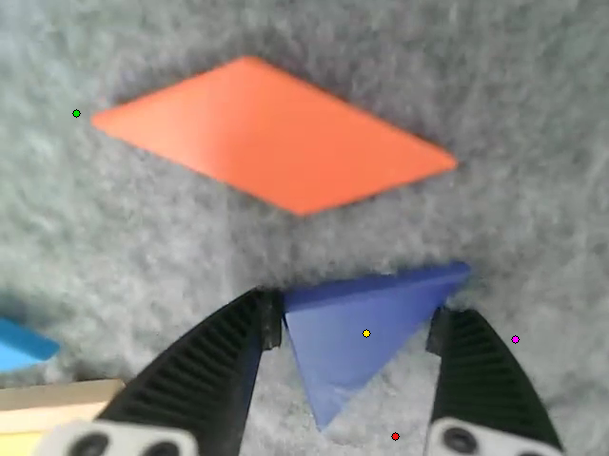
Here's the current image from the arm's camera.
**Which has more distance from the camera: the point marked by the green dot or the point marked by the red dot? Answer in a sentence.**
The point marked by the red dot is further away.

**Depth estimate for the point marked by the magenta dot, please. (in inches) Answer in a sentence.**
That's 4.8 inches.

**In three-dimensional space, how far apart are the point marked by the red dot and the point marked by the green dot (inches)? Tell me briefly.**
About 5.2 inches.

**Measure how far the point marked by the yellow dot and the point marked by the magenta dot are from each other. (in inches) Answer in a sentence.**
The distance is about 1.7 inches.

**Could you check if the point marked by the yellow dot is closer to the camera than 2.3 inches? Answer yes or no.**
no

